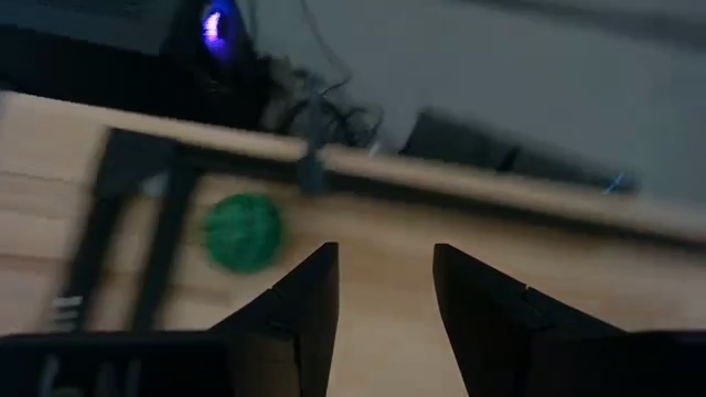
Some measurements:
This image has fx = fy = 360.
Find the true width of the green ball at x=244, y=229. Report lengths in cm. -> 5.4 cm
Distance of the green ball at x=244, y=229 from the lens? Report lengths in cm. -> 25.5 cm
